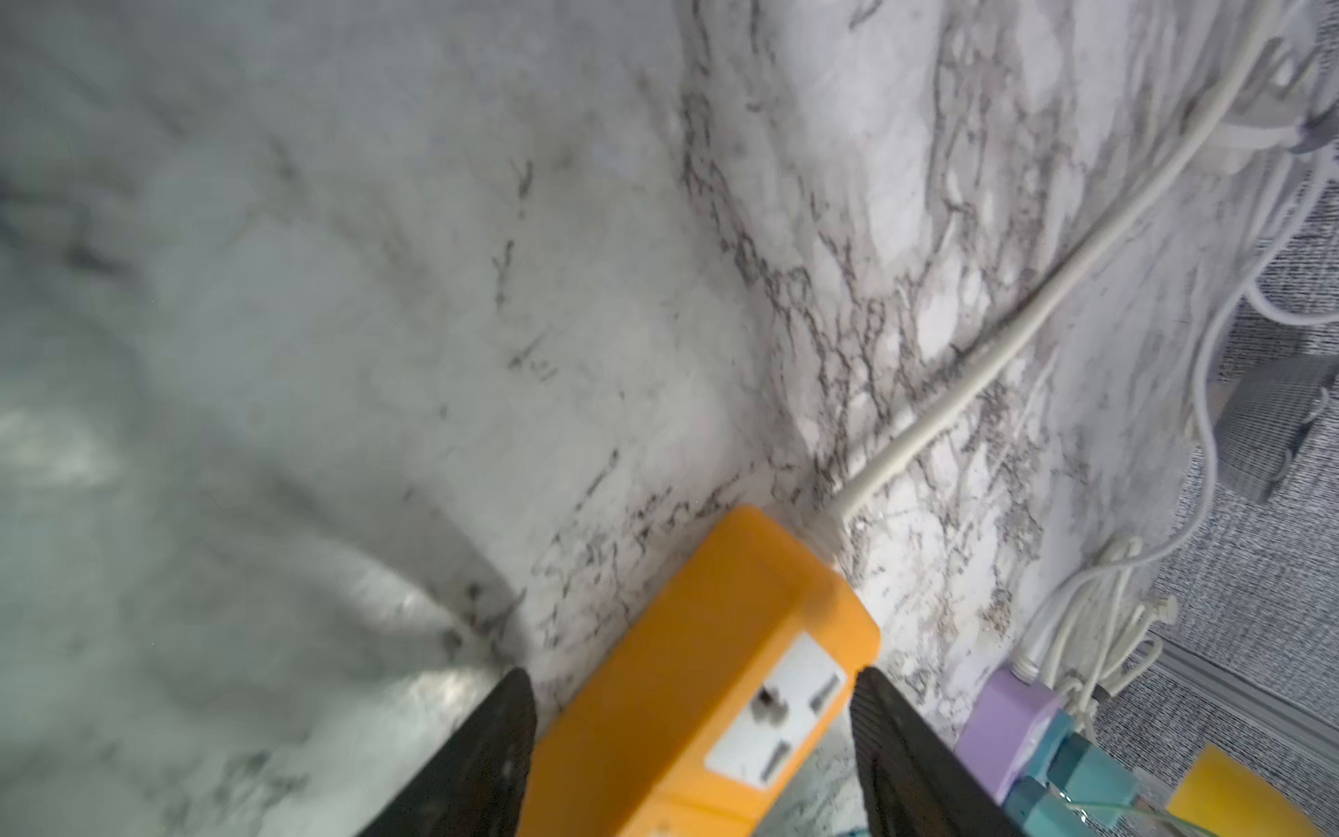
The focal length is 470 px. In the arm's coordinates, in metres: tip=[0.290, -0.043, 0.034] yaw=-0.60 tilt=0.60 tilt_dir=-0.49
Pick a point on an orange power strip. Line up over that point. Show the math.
Orange power strip: at (709, 652)
Where the gripper would land: (635, 623)
Offset right in the picture ≈ 0.009 m
Offset up in the picture ≈ 0.000 m
Picture right, in the arm's axes = (cos(yaw), sin(yaw)) = (cos(-0.60), sin(-0.60)) = (0.825, -0.565)
Picture up, in the arm's axes = (-sin(yaw), cos(yaw)) = (0.565, 0.825)
Move = offset right * picture right + offset up * picture up = 0.009 * (0.825, -0.565) + 0.000 * (0.565, 0.825) = (0.007, -0.005) m
Target = tip + move = (0.290, -0.043) + (0.007, -0.005) = (0.297, -0.048) m
Length of the move = sqrt(0.007^2 + (-0.005)^2) = 0.009 m
Lined up to begin with (within 0.02 m)? 0.009 < 0.02, so yes
